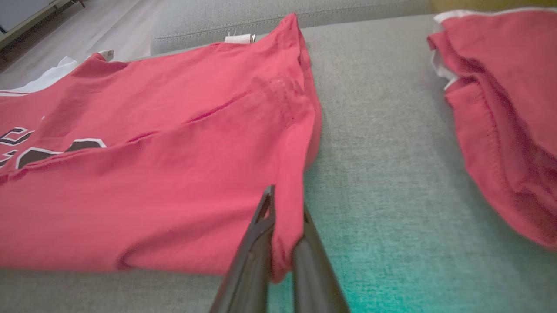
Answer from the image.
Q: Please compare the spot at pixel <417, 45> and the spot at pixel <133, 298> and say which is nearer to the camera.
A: The spot at pixel <133, 298> is the nearer one.
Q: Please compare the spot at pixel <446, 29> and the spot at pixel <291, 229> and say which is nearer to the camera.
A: The spot at pixel <291, 229> is the nearer one.
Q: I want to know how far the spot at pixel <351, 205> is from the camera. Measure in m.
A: The depth is 0.106m.
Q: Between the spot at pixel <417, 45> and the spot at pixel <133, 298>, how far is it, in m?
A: Looks like 0.273m.
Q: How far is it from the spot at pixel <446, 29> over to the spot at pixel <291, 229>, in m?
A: 0.154m or so.
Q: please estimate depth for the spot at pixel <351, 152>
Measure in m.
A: I'd say 0.123m.
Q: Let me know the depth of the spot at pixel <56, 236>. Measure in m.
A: Looks like 0.103m.
